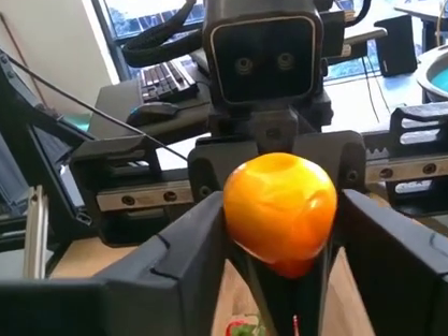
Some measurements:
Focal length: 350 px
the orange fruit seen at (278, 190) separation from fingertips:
2 centimetres
